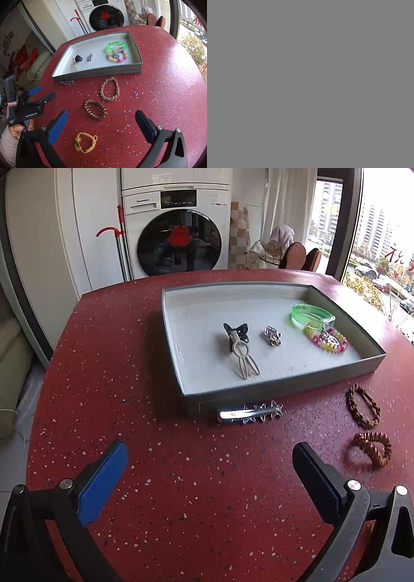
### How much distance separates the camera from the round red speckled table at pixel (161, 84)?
158 mm.

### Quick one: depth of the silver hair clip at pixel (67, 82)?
245 mm.

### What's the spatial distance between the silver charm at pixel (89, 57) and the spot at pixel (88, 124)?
215 mm.

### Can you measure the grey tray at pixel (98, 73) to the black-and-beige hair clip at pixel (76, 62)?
127 mm.

